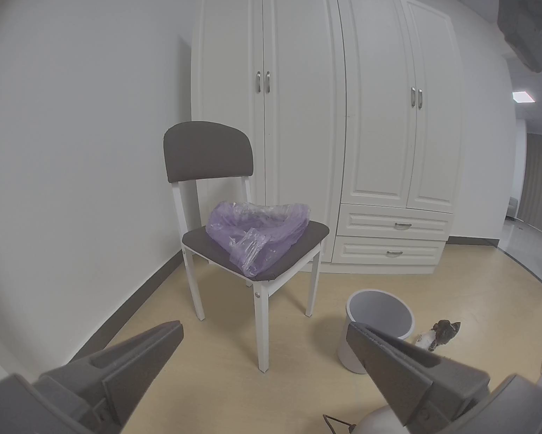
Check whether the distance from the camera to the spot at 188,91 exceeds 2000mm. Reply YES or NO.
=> NO
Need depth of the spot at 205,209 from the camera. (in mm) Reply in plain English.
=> Estimated at 1035mm.
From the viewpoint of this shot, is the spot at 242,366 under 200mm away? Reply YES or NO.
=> NO
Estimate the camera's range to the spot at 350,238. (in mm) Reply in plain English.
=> It's roughly 988mm from the lens.
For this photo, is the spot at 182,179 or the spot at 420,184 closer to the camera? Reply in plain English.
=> I'd say the spot at 182,179.
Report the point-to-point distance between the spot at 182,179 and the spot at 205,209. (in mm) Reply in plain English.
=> About 506mm.
